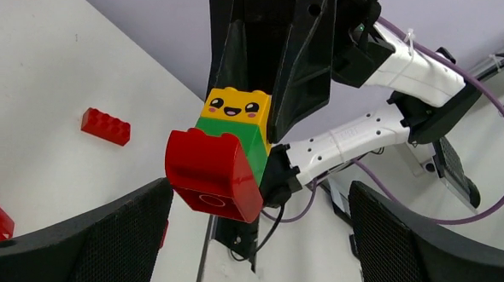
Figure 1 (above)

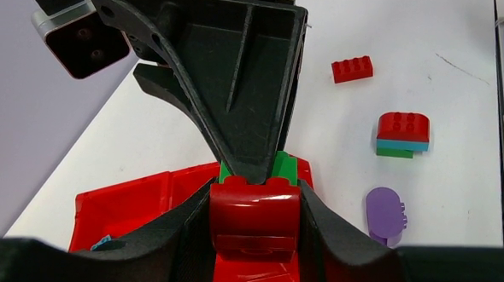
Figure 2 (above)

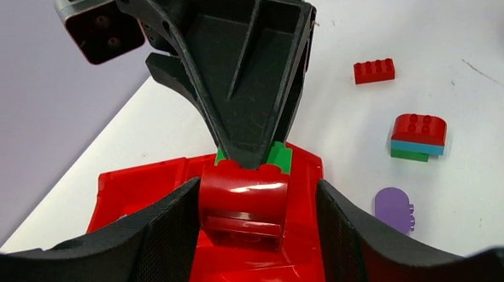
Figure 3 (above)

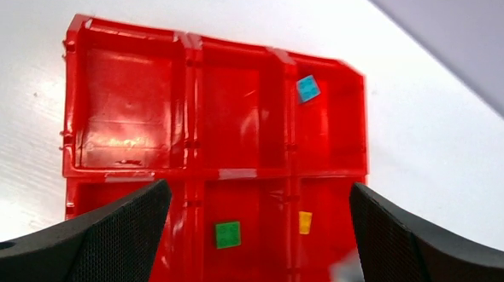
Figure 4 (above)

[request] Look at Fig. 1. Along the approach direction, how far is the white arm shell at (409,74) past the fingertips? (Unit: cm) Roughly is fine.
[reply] about 25 cm
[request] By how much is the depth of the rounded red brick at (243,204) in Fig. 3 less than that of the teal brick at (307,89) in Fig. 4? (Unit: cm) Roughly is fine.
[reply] 37 cm
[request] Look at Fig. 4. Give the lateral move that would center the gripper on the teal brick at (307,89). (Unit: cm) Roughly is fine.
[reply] 6 cm to the right
